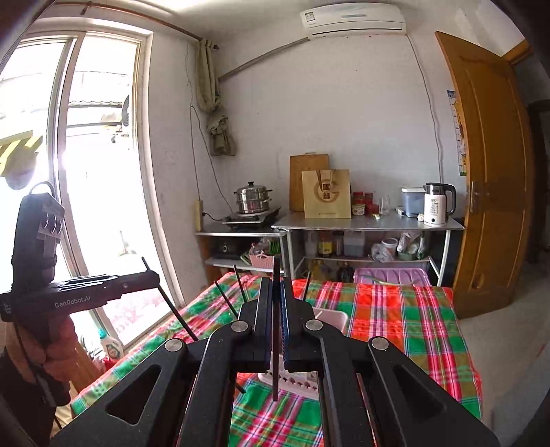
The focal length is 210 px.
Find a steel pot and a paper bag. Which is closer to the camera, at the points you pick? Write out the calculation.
Steel pot: pixel (253, 197), depth ≈ 148.7 cm
Paper bag: pixel (327, 199), depth ≈ 133.2 cm
Compare the depths: 133.2 < 148.7
Closer: paper bag
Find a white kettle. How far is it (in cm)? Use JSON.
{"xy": [436, 213], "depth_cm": 90.8}
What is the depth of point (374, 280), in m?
1.261
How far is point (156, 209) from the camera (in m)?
1.279
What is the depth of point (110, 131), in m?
2.024
